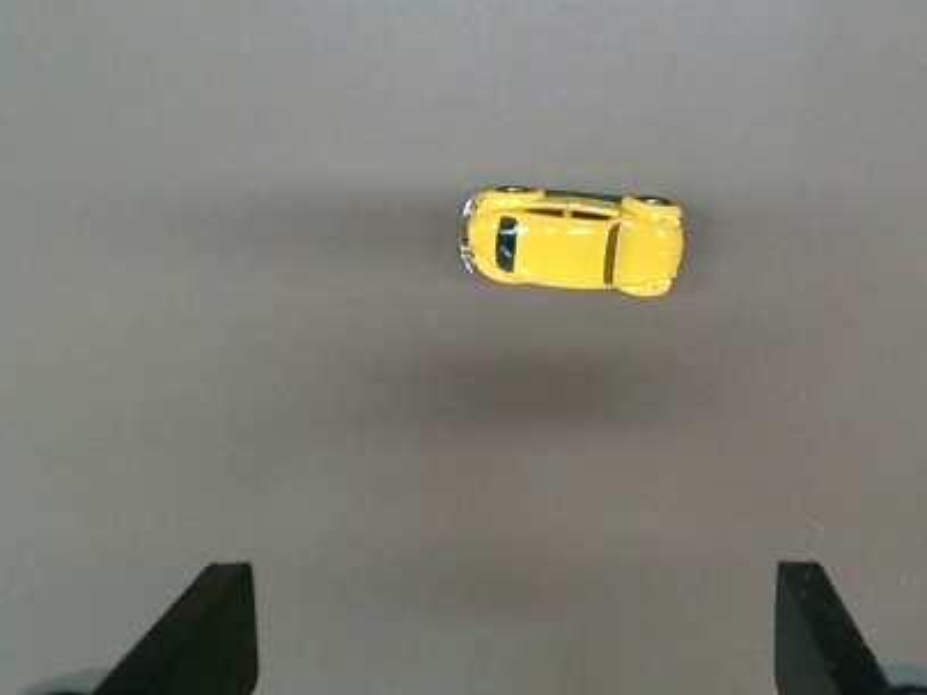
Query: For the yellow beetle car seen at (524, 237), give the up-or-down offset from the gripper's boresight in the wrist image.
Result: up: 4.4 cm
Query: How far forward, along the gripper's axis, is the yellow beetle car seen at (524, 237) from the tips of the jaws?
Result: 25.8 cm
